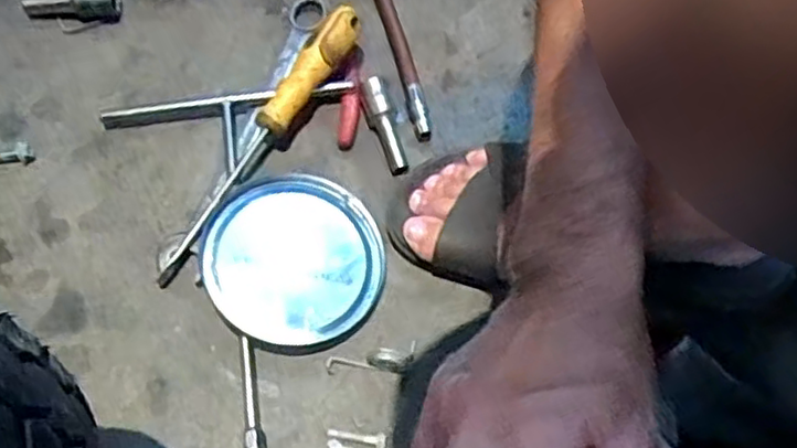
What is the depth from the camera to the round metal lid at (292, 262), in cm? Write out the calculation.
Edge pixels: (197, 262), (386, 262)
Real size parallel to the image plane ~ 13.3 cm
Apparent size = 386 - 197 = 189 px
Focal length ~ 760 px
Depth = focal length * real size / apparent size = 760 * 13.3 / 189 = 53.5 cm
